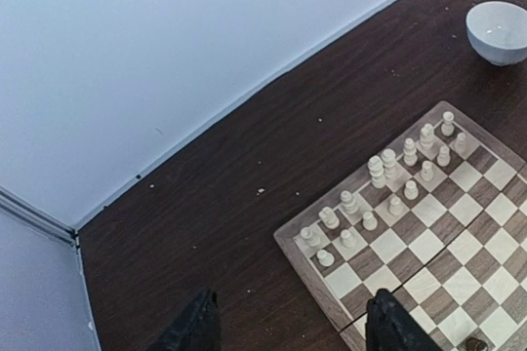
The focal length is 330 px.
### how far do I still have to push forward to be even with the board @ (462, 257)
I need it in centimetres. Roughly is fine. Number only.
16

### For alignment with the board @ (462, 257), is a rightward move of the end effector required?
yes

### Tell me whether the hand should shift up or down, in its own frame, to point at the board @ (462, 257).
down

